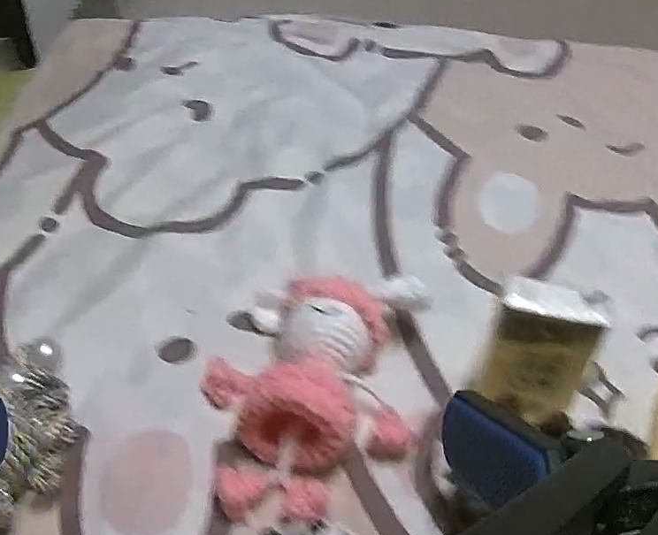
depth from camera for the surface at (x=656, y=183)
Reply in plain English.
Relative to the camera, the surface at (x=656, y=183) sits at a depth of 47.8 centimetres.
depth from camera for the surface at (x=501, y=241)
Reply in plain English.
Relative to the camera, the surface at (x=501, y=241) sits at a depth of 43.1 centimetres.
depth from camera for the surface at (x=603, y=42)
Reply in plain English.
Relative to the camera, the surface at (x=603, y=42) sits at a depth of 69.7 centimetres.
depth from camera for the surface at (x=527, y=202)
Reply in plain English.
Relative to the camera, the surface at (x=527, y=202) sits at a depth of 45.9 centimetres.
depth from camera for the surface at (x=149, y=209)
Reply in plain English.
Relative to the camera, the surface at (x=149, y=209) sits at a depth of 44.3 centimetres.
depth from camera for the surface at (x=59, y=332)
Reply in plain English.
Relative to the camera, the surface at (x=59, y=332) sits at a depth of 35.7 centimetres.
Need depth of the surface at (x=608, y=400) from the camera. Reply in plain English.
The distance from the camera to the surface at (x=608, y=400) is 34.4 centimetres.
